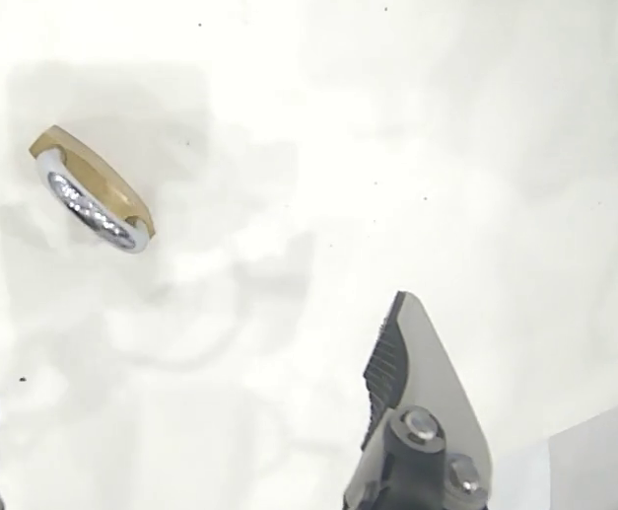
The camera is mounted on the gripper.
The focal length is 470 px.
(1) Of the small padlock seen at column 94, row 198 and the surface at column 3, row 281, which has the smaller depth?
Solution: small padlock seen at column 94, row 198
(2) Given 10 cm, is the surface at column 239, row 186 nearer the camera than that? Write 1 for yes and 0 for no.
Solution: 0
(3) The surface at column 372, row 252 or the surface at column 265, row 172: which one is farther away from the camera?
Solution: surface at column 372, row 252
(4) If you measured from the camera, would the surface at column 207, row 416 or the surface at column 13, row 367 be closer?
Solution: surface at column 13, row 367
